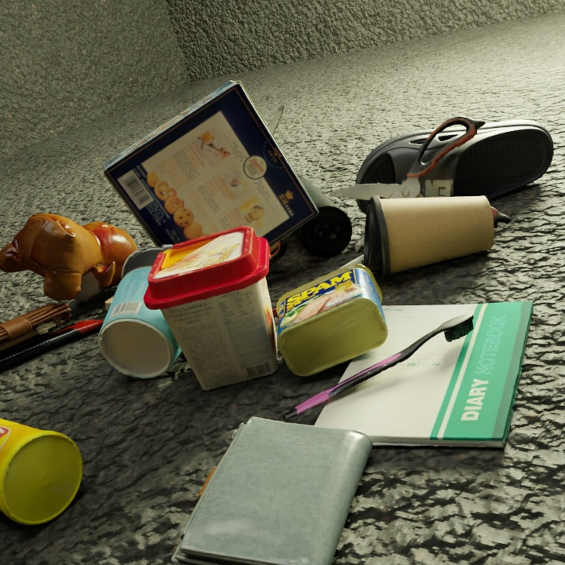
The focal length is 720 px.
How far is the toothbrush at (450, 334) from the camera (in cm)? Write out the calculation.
Edges: (285, 413), (474, 322)
Real size across the view ≈ 17.5 cm
Apparent size = √((474 − 285)² + (413 − 322)²) = 210 px
Depth = focal length × real size / apparent size = 720 × 17.5 / 210 = 60.0 cm
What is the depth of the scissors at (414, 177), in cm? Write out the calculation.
Edges: (337, 189), (509, 221)
Real size across the view ≈ 21.2 cm
Apparent size = √((509 − 337)² + (221 − 189)²) = 175 px
Depth = focal length × real size / apparent size = 720 × 21.2 / 175 = 87.2 cm
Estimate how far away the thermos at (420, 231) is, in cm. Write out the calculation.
Edges: (364, 238), (494, 237)
Real size across the view ≈ 14.4 cm
Apparent size = √((494 − 364)² + (238 − 237)²) = 130 px
Depth = focal length × real size / apparent size = 720 × 14.4 / 130 = 79.8 cm
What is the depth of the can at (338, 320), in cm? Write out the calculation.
Edges: (276, 346), (381, 299)
Real size across the view ≈ 10.7 cm
Apparent size = √((381 − 276)² + (346 − 299)²) = 115 px
Depth = focal length × real size / apparent size = 720 × 10.7 / 115 = 67.0 cm
